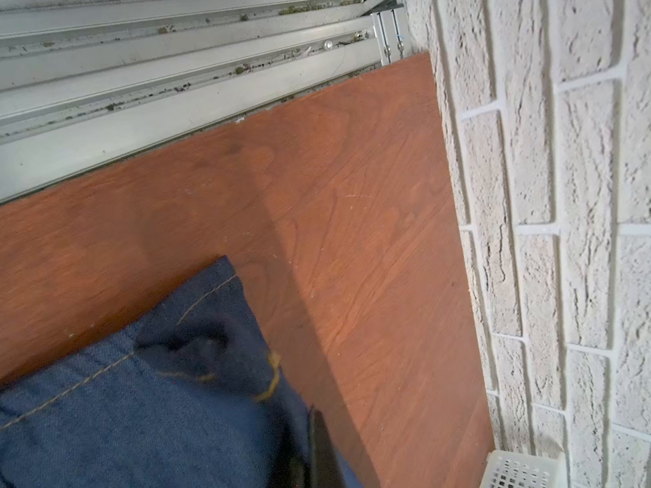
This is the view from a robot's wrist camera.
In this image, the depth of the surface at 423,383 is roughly 38.4 centimeters.
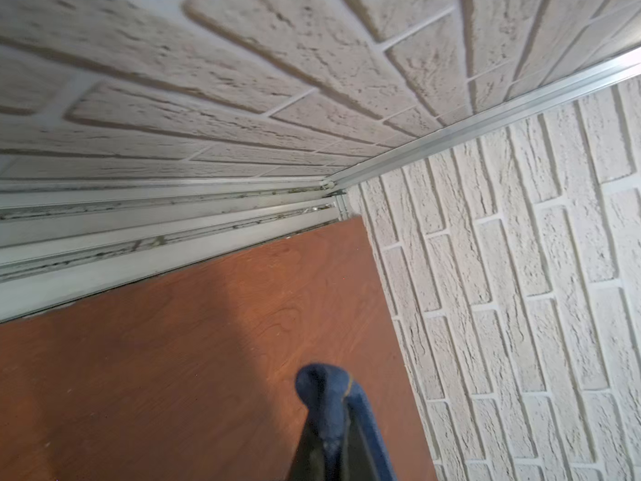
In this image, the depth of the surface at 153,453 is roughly 21.4 centimeters.
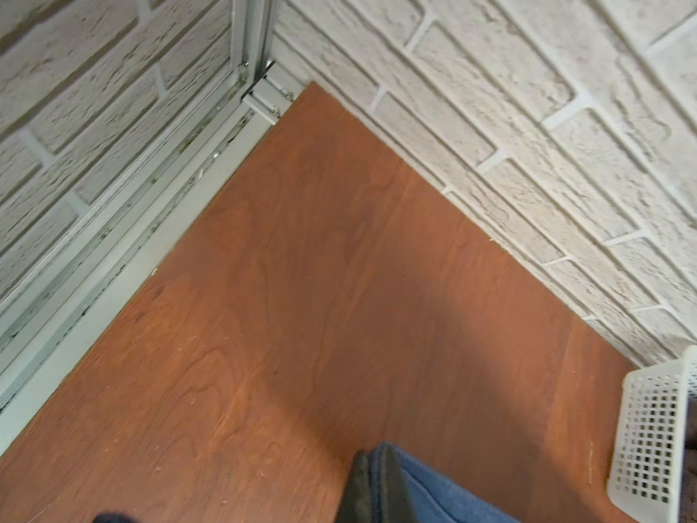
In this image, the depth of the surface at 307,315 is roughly 37.4 centimeters.
